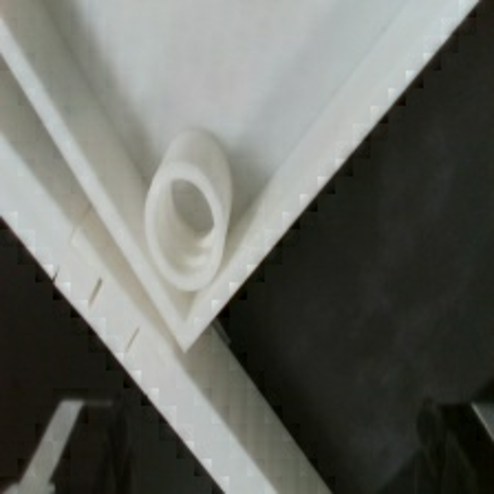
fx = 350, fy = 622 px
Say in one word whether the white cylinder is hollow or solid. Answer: Hollow
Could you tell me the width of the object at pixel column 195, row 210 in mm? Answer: around 33 mm
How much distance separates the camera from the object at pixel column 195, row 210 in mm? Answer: around 162 mm
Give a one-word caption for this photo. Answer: Cylinder
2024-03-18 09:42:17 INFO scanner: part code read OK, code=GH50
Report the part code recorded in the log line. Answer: The part code in the log line is GH50.
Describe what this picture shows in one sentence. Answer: A short white hollow cylinder sits in the corner of a white tray-like container above a dark surface, with parts of a gripper visible at the bottom edges.
